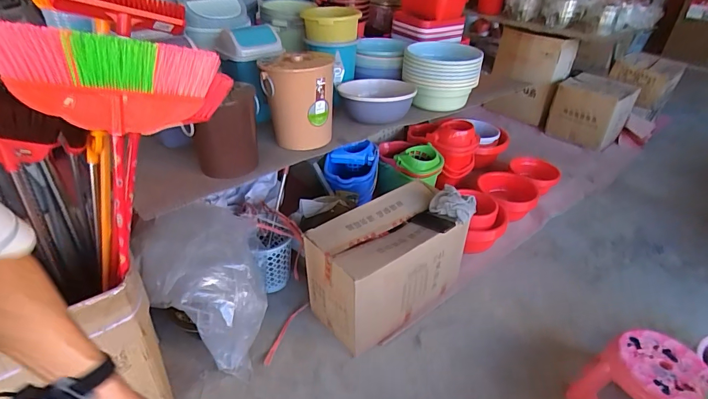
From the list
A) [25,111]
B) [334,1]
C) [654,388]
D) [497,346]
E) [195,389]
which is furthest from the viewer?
[334,1]

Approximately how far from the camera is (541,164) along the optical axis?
7.954ft

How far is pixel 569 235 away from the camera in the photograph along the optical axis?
212.1 centimetres

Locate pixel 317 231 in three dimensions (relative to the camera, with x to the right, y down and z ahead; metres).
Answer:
(-0.128, 0.112, 1.402)

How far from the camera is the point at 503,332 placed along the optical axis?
1.55m

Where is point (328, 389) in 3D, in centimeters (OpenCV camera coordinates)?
(-9.2, 67.5, 141.5)

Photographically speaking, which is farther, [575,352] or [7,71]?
[575,352]

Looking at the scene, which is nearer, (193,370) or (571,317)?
(193,370)

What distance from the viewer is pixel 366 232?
145.6 centimetres

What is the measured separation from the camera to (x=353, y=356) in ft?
4.88

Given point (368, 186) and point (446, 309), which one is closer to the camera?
point (446, 309)

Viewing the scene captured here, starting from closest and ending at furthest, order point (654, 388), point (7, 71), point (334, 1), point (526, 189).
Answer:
point (7, 71), point (654, 388), point (334, 1), point (526, 189)

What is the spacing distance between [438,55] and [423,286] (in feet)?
3.09

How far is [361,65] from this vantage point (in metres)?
1.72

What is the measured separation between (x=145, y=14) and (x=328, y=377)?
125.3 centimetres

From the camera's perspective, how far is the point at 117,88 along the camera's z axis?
0.81m

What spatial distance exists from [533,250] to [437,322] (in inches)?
29.88

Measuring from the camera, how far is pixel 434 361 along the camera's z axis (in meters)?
1.43

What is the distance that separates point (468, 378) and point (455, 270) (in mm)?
414

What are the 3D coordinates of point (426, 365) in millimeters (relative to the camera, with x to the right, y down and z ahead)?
(260, 593, 1424)

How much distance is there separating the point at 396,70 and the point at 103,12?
1188 mm

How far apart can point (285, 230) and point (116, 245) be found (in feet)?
2.33

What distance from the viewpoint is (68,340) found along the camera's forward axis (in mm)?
396
